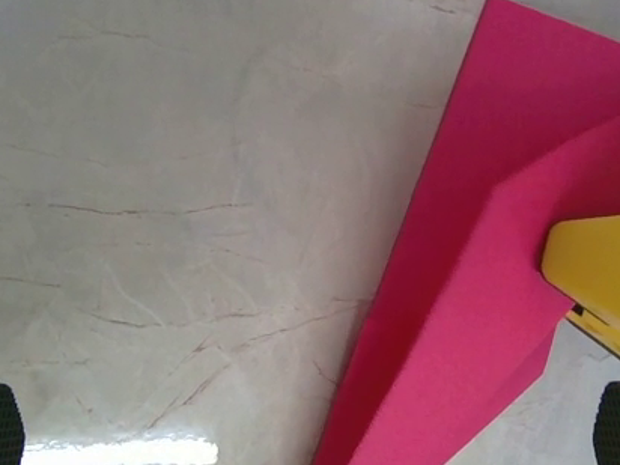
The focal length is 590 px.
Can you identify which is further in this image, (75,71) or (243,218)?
(243,218)

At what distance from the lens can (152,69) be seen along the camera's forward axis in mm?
115

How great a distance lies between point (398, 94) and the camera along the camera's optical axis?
15.7 centimetres

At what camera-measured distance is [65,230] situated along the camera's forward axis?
0.366ft

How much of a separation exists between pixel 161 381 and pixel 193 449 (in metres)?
0.02

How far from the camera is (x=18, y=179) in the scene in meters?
0.10

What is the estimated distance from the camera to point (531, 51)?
0.18 m

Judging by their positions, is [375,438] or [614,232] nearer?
[614,232]

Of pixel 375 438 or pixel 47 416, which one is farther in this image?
pixel 375 438

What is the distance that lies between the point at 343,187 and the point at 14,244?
78 millimetres

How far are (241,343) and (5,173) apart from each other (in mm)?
65

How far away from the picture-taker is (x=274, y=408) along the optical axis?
15.1 centimetres

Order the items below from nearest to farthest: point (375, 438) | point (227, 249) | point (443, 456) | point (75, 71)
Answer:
point (75, 71)
point (227, 249)
point (375, 438)
point (443, 456)

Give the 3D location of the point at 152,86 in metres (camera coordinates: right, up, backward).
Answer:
(-0.031, 0.029, -0.116)

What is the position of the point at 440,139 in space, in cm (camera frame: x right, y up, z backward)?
(3.7, 2.7, -16.9)

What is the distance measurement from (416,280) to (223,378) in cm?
6.1

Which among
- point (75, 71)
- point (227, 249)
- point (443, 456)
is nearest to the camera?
point (75, 71)

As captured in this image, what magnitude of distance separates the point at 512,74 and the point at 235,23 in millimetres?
92

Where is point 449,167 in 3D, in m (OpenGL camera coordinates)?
(0.040, 0.019, -0.171)

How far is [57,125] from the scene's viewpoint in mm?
107

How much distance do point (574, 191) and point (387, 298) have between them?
57 mm

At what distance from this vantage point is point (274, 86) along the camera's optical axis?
13.3 centimetres

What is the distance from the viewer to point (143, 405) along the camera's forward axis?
0.423 ft
